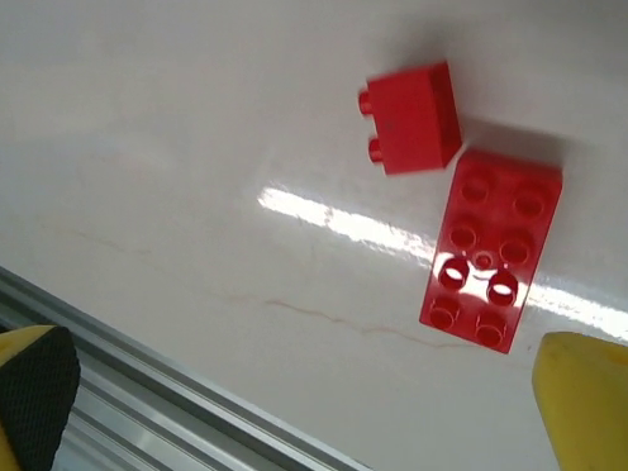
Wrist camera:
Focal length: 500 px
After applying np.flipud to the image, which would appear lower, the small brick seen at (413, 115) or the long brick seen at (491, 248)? The small brick
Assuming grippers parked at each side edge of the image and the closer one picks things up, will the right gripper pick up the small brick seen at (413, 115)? Yes
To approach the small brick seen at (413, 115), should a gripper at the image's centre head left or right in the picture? Right
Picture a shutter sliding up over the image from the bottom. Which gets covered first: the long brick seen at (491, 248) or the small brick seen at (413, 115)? The long brick
